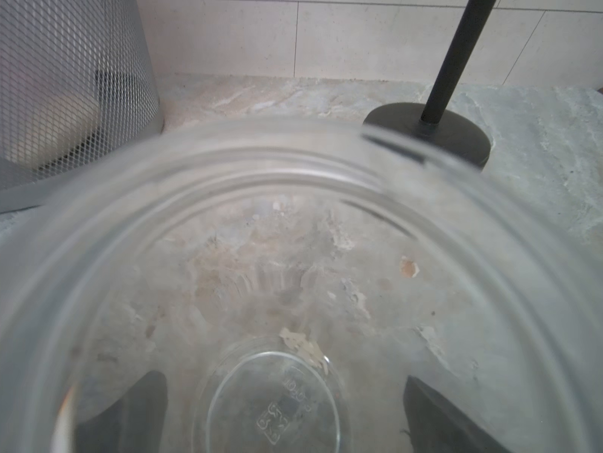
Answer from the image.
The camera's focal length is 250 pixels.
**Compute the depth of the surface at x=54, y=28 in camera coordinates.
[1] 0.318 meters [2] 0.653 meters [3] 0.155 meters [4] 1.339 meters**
3

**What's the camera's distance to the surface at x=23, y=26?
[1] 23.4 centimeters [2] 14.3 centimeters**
2

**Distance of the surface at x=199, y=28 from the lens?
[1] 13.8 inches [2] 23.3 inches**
1

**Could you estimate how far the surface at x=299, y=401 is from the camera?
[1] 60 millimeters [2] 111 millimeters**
2

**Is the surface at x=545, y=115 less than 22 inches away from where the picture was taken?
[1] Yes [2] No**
1

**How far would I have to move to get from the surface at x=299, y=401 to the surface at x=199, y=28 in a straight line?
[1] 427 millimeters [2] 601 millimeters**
1

